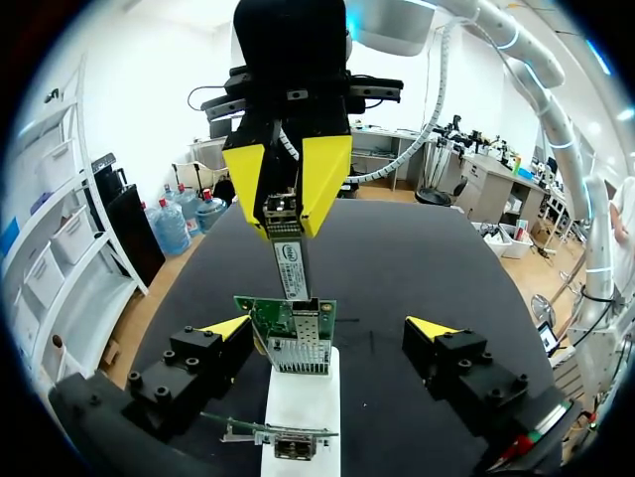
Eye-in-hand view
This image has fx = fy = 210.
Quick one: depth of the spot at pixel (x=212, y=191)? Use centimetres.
173.0 cm

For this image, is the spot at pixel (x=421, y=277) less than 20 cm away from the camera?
nope

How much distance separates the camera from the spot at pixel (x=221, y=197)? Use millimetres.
1796 mm

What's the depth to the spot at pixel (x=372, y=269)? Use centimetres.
35.6 cm

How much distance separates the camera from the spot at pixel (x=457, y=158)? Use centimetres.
169.4 cm

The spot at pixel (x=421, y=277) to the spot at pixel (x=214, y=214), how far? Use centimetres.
143.7 cm

